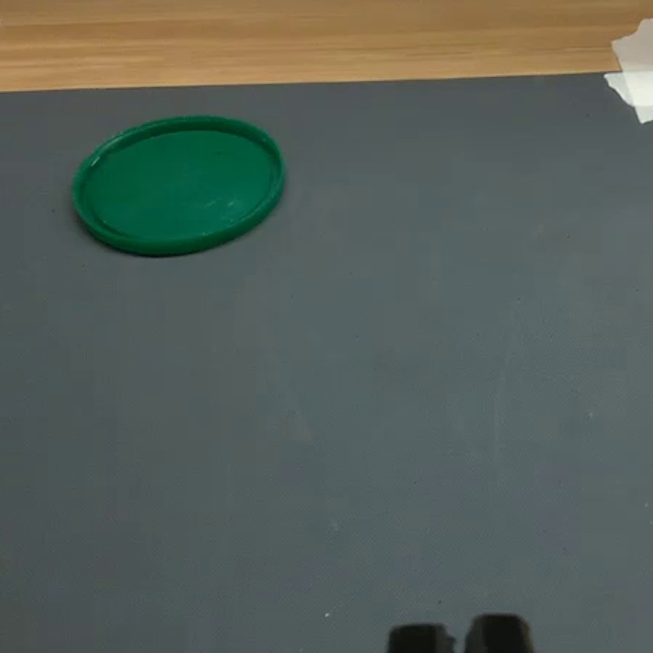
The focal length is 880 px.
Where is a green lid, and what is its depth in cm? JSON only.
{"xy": [175, 187], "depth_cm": 37.7}
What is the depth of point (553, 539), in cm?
26.5
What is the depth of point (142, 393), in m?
0.305
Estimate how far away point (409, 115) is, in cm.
41.8
